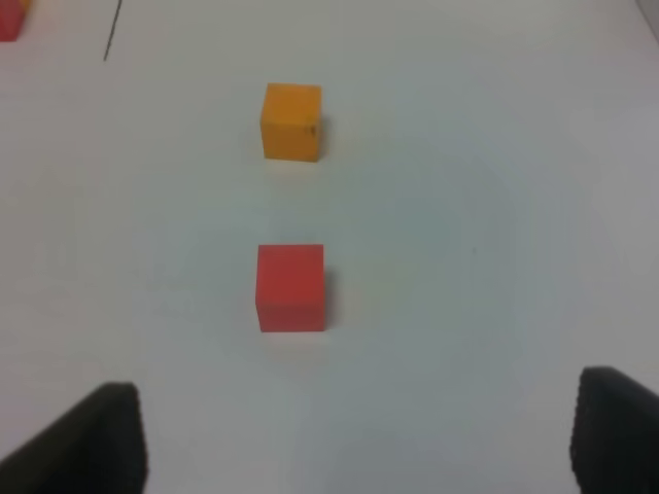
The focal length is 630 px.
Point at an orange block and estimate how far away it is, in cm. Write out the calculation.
Pixel: (291, 122)
Edges: (289, 159), (294, 84)
Apparent size = √((294 − 289)² + (159 − 84)²) = 75 px
Real size ≈ 5.5 cm
Distance = focal length × real size / apparent size = 630 × 5.5 / 75 = 46.2 cm
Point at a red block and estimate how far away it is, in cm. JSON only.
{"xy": [289, 288], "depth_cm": 36.7}
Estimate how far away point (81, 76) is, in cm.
52.9
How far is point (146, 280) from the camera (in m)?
0.41
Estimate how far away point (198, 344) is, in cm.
38.7
